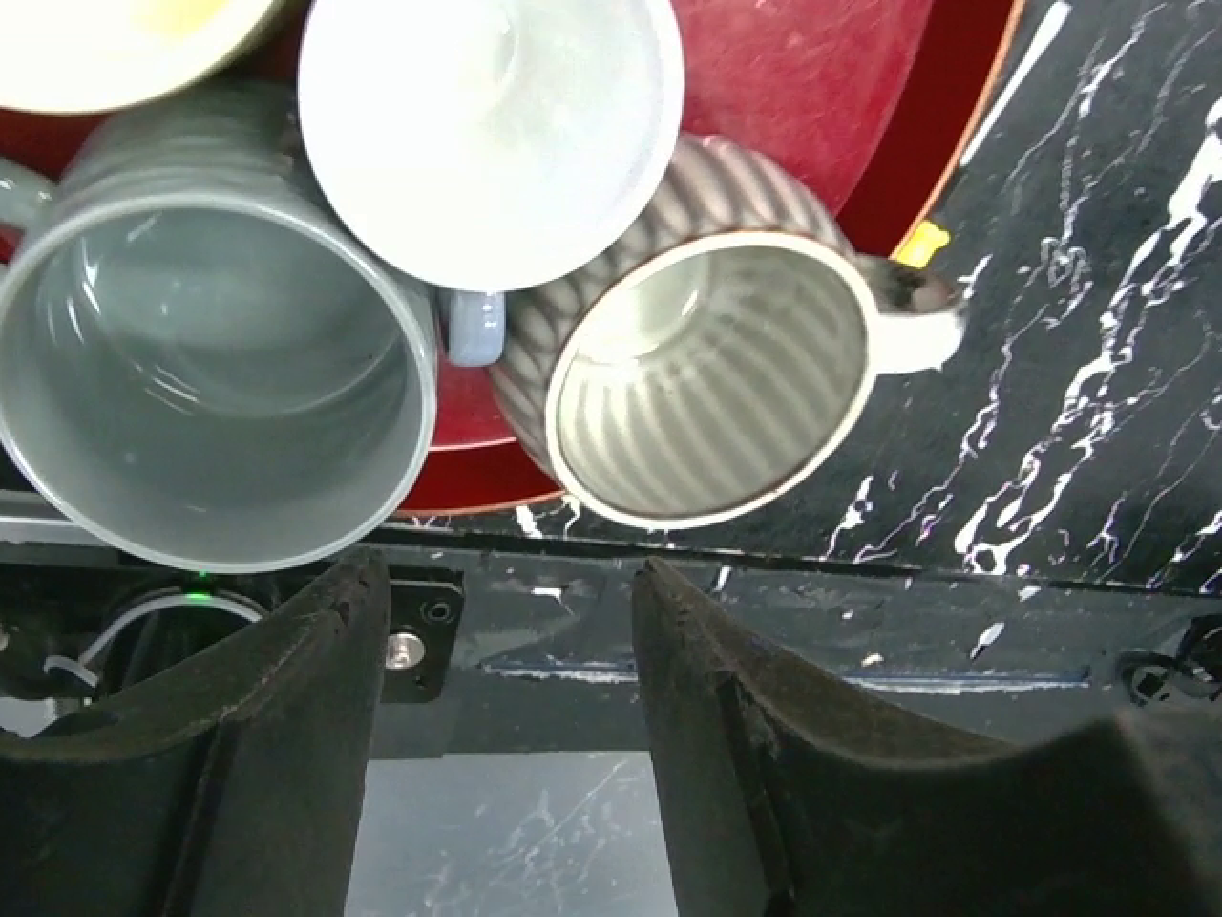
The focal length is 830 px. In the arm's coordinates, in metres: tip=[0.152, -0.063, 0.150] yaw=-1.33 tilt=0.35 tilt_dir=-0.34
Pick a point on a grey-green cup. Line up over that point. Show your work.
Grey-green cup: pixel (210, 348)
Going straight down, the gripper lands at: (427, 290)
Offset right in the image: about -0.062 m
Offset up in the image: about 0.002 m
Image right, in the arm's axes = (cos(yaw), sin(yaw)) = (cos(-1.33), sin(-1.33)) = (0.238, -0.971)
Image up, in the arm's axes = (-sin(yaw), cos(yaw)) = (0.971, 0.238)
Move = offset right * image right + offset up * image up = -0.062 * (0.238, -0.971) + 0.002 * (0.971, 0.238) = (-0.013, 0.061) m
New position = tip + move = (0.152, -0.063) + (-0.013, 0.061) = (0.139, -0.002) m
Length of the move = sqrt((-0.013)^2 + 0.061^2) = 0.062 m
Lined up already (within 0.02 m)? 0.062 >= 0.02, so no
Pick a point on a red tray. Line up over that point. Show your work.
Red tray: pixel (835, 81)
Going straight down, the gripper lands at: (427, 290)
Offset right in the image: about 0.122 m
Offset up in the image: about 0.058 m
Image right, in the arm's axes = (cos(yaw), sin(yaw)) = (cos(-1.33), sin(-1.33)) = (0.238, -0.971)
Image up, in the arm's axes = (-sin(yaw), cos(yaw)) = (0.971, 0.238)
Move = offset right * image right + offset up * image up = 0.122 * (0.238, -0.971) + 0.058 * (0.971, 0.238) = (0.085, -0.105) m
New position = tip + move = (0.152, -0.063) + (0.085, -0.105) = (0.237, -0.168) m
Length of the move = sqrt(0.085^2 + (-0.105)^2) = 0.135 m
Lined up already (within 0.02 m)? 0.135 >= 0.02, so no
